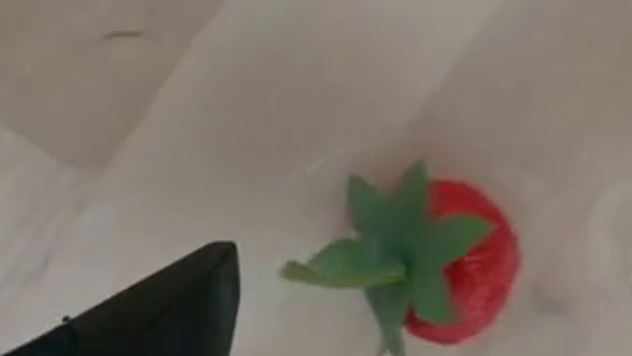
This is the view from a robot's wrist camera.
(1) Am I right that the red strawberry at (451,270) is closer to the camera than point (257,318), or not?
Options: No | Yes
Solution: Yes
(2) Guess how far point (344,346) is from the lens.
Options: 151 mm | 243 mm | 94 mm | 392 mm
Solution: 151 mm
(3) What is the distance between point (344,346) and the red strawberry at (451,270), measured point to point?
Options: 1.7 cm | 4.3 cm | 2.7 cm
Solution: 4.3 cm
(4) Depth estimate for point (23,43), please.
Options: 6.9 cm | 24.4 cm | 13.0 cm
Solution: 13.0 cm
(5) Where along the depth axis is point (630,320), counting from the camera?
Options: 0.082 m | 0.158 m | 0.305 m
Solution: 0.158 m
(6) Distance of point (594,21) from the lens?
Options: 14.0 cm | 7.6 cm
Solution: 14.0 cm
